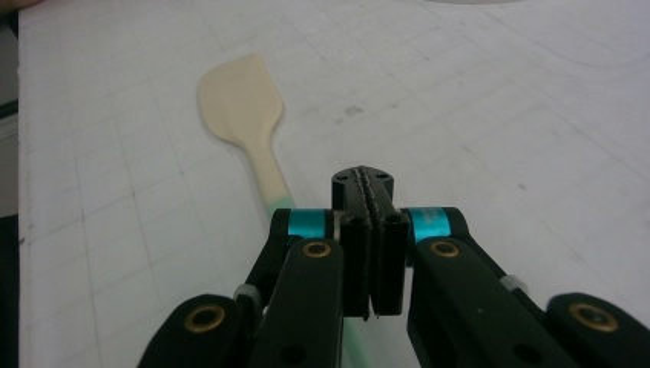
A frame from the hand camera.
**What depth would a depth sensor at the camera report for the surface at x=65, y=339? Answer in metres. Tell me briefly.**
From the viewpoint of this photo, the surface at x=65, y=339 is 0.122m away.

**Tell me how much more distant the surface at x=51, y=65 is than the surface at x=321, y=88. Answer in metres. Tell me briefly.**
Relative to the camera, the surface at x=51, y=65 is deeper than the surface at x=321, y=88 by 0.038m.

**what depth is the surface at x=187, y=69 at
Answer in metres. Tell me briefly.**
Looking through the camera, the surface at x=187, y=69 is about 0.200m away.

